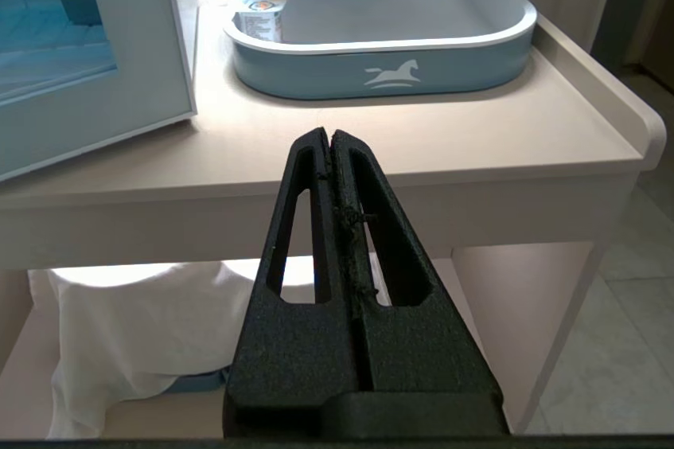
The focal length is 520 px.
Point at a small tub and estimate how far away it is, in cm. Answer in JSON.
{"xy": [407, 21], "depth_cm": 69.5}
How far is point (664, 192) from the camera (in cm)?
160.7
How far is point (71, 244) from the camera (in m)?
0.481
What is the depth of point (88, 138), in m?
0.467
